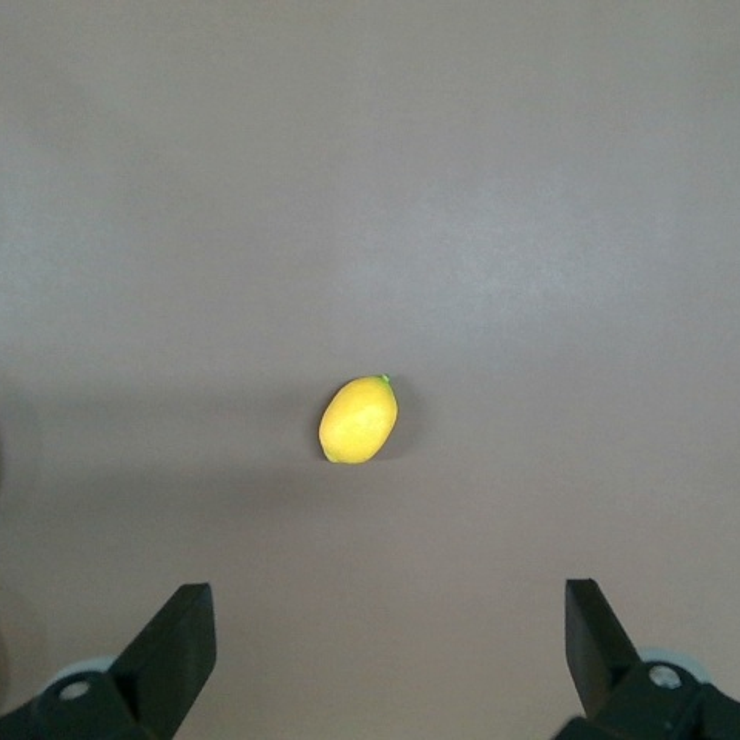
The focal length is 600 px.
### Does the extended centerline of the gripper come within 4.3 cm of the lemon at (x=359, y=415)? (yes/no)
no

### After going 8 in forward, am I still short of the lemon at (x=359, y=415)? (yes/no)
yes

